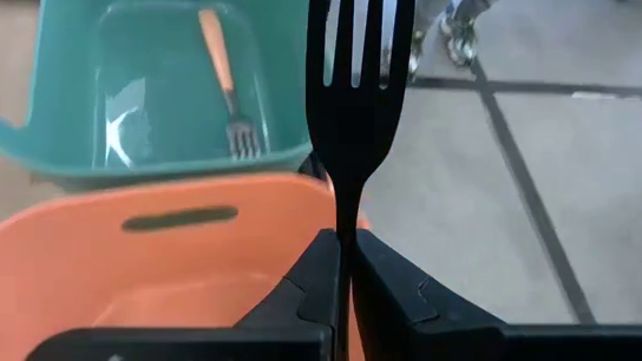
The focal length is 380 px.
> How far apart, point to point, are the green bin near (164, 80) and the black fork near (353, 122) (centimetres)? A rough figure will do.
roughly 30 cm
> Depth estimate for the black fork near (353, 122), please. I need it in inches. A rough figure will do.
roughly 4 in
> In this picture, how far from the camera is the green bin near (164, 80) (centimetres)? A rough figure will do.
roughly 35 cm
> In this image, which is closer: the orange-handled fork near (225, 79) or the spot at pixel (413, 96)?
the orange-handled fork near (225, 79)
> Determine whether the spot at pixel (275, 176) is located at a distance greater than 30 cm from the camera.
no
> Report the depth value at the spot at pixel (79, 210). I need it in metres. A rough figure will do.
roughly 0.17 m
